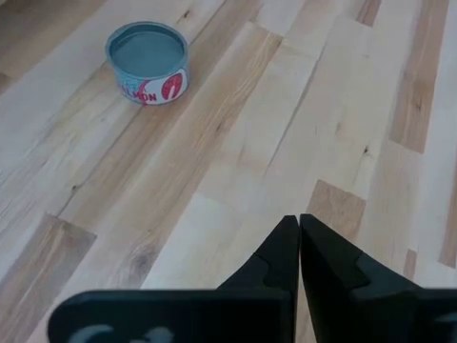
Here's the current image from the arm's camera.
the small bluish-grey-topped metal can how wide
61 millimeters
